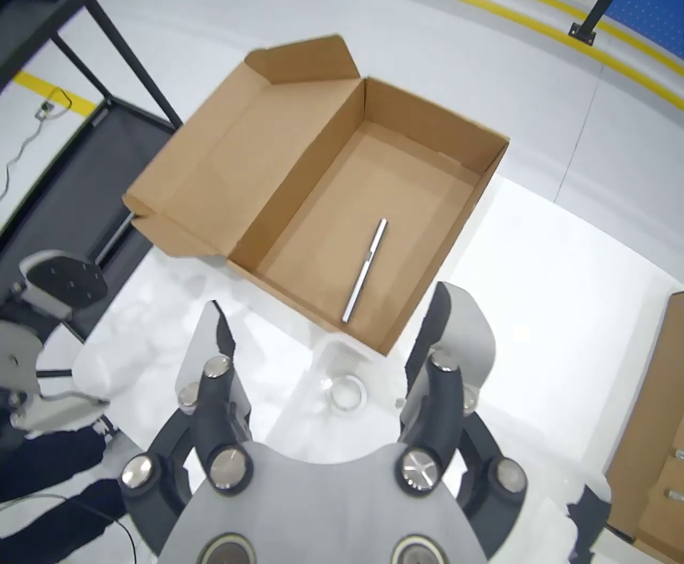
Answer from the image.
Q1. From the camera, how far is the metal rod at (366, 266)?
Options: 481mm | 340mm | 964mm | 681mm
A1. 340mm

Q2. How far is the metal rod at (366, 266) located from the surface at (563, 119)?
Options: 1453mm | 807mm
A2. 1453mm

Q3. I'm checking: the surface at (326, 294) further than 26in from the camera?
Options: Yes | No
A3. No

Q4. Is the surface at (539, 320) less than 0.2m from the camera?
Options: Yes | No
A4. No

